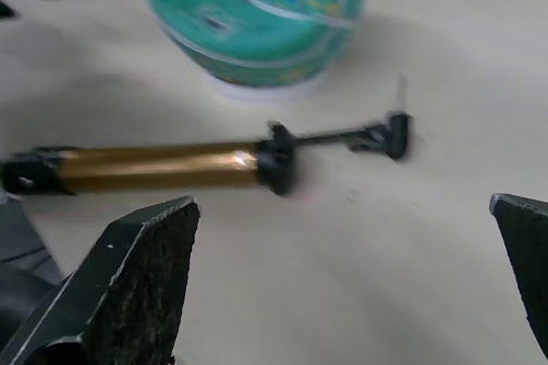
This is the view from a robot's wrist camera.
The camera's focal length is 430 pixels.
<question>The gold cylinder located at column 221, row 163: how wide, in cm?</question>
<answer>2.7 centimetres.</answer>
